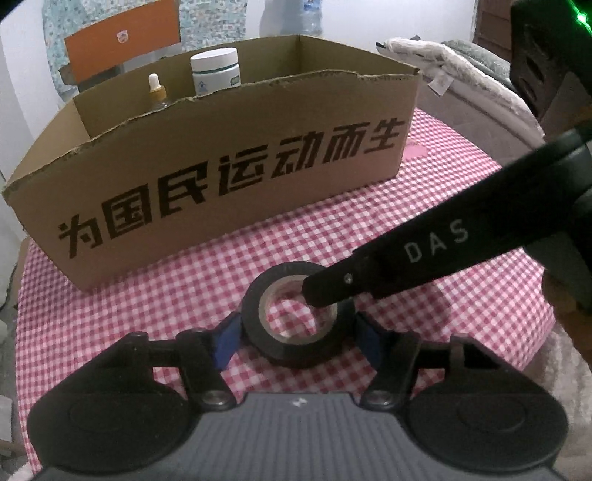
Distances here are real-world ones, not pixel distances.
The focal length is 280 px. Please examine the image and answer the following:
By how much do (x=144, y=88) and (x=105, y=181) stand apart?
21.4cm

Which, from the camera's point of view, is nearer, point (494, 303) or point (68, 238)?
point (68, 238)

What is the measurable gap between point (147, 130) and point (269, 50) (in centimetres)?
26.3

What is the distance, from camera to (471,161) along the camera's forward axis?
295mm

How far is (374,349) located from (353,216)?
131 mm

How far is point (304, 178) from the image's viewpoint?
0.679 feet

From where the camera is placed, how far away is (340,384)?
0.143 m

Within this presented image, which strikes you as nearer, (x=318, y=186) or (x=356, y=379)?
(x=356, y=379)

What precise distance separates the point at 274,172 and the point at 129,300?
14.2 centimetres

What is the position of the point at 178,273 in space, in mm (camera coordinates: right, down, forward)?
(-88, 17, 188)

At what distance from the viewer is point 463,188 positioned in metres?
0.259

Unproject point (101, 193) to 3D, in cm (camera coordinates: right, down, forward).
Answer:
(-11.7, -3.4, 13.0)

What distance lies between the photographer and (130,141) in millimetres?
120

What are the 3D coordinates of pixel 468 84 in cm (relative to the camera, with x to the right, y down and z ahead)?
(38.2, -37.6, 44.8)

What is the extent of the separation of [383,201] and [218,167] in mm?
148

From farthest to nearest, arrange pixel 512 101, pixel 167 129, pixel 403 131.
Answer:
pixel 512 101 > pixel 403 131 > pixel 167 129

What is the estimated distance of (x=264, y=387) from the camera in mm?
142

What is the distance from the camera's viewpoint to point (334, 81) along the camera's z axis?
0.499 ft

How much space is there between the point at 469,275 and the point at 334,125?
156mm

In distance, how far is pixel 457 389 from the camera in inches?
2.20

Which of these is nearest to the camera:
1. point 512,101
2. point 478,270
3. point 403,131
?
point 478,270

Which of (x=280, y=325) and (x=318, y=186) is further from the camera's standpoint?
(x=318, y=186)

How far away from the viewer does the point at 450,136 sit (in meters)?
0.334
